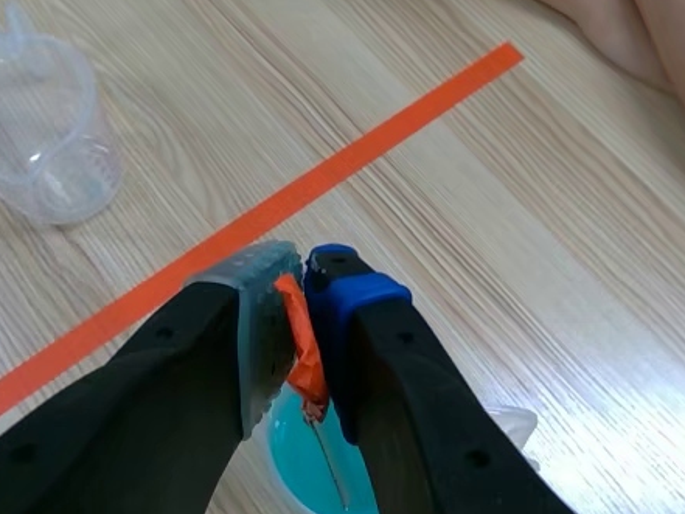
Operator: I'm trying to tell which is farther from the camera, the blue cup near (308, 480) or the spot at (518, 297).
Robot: spot at (518, 297)
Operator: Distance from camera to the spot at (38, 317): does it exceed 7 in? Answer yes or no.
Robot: Yes.
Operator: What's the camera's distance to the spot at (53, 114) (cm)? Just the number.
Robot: 41.9
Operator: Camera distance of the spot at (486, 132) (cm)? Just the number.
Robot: 42.6
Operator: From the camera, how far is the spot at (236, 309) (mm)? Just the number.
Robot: 102
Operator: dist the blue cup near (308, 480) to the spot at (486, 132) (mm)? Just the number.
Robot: 260
